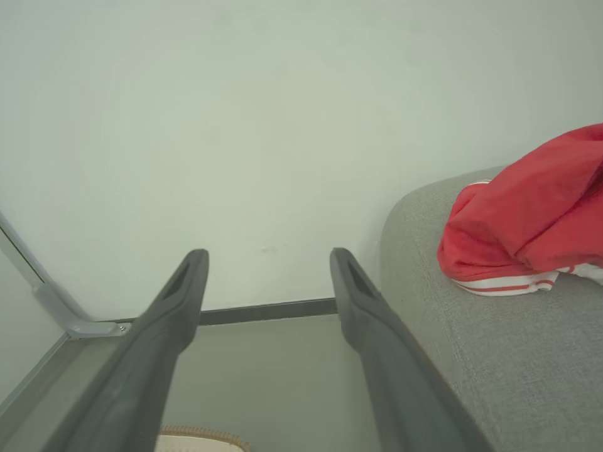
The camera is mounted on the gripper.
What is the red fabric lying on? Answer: It is lying on a grey, fabric-covered piece of furniture that looks like a sofa or seat.
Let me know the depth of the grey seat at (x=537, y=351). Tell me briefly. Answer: 21.4cm.
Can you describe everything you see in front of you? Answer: I see a plain pale wall with a dark strip along its base and a grey-green floor. On the right, red fabric with white and red striped trim is draped on a grey upholstered piece of furniture. A metal frame or leg is at the left, the rounded edge of a cream-coloured object shows at the bottom, and two dark gripper fingers reach into view.
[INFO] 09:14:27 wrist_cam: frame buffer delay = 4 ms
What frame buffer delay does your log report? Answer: The log reports a frame buffer delay of 4 ms.
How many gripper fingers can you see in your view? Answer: Two gripper fingers
